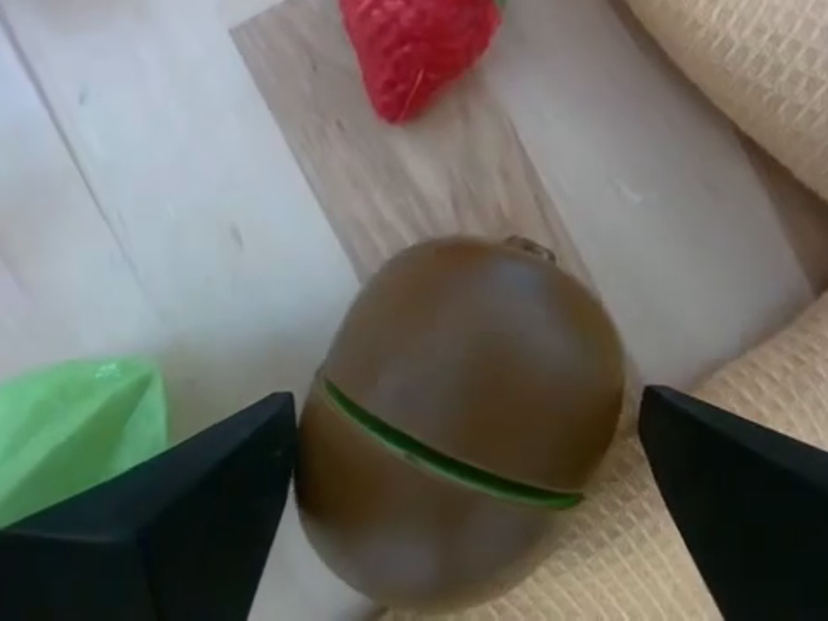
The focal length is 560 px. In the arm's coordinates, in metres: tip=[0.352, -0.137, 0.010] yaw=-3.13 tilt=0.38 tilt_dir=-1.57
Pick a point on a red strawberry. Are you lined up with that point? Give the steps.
Red strawberry: at (418, 37)
Where the gripper would land: (465, 414)
Offset right in the picture ≈ -0.009 m
Offset up in the picture ≈ 0.068 m
Picture right, in the arm's axes = (cos(yaw), sin(yaw)) = (cos(-3.13), sin(-3.13)) = (-1.000, -0.012)
Picture up, in the arm's axes = (-sin(yaw), cos(yaw)) = (0.012, -1.000)
Move = offset right × picture right + offset up × picture up = -0.009 × (-1.000, -0.012) + 0.068 × (0.012, -1.000) = (0.010, -0.068) m
Goal = tip + move = (0.352, -0.137) + (0.010, -0.068) = (0.362, -0.205) m
Length of the move = √(0.010² + (-0.068)²) = 0.069 m
Lined up (within 0.02 m)? 0.069 ≥ 0.02, so no
